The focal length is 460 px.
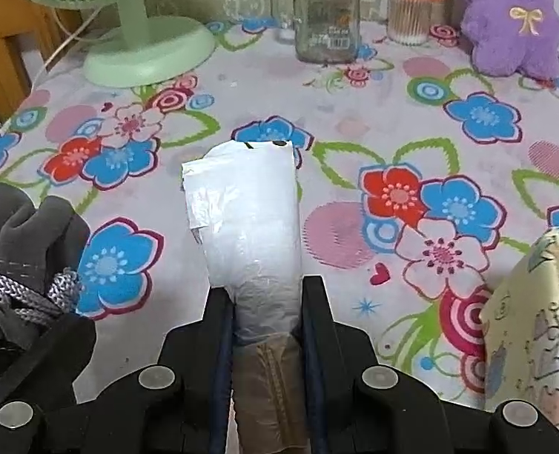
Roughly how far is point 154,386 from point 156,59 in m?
0.478

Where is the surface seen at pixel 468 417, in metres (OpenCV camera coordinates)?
(0.035, 0.036, 0.075)

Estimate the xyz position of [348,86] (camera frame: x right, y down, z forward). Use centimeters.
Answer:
(7.3, -14.6, 45.9)

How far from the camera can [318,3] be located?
43.6 cm

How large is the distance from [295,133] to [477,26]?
264mm

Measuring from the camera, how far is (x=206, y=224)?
0.366 feet

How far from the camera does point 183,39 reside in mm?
513

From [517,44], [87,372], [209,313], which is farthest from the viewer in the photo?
[517,44]

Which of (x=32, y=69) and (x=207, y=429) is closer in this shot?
(x=207, y=429)

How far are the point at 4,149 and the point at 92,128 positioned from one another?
4.09 inches

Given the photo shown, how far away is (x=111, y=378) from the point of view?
25.7cm

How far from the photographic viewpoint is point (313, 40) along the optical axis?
0.468m

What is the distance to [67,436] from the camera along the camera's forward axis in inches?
2.66

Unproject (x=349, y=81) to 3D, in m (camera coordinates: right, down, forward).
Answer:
(0.076, -0.154, 0.467)

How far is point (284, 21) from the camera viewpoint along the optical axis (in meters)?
0.582

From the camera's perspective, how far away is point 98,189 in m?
0.371

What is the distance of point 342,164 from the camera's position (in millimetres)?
377

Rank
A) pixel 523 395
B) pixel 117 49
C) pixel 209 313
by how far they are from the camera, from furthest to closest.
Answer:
pixel 117 49, pixel 523 395, pixel 209 313

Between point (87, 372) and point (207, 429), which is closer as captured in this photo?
point (207, 429)

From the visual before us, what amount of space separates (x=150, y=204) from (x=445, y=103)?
0.304 meters

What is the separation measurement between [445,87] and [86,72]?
0.425 metres

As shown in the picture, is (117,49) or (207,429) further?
(117,49)

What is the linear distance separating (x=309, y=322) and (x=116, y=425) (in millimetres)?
49
